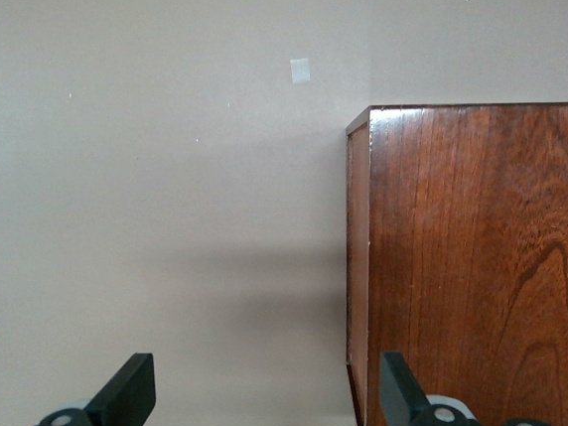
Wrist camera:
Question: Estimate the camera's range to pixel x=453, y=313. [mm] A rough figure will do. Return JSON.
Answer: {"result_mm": 326}

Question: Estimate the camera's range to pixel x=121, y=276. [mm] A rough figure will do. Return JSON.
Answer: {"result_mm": 558}

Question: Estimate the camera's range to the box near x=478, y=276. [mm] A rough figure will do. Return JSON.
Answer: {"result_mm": 321}

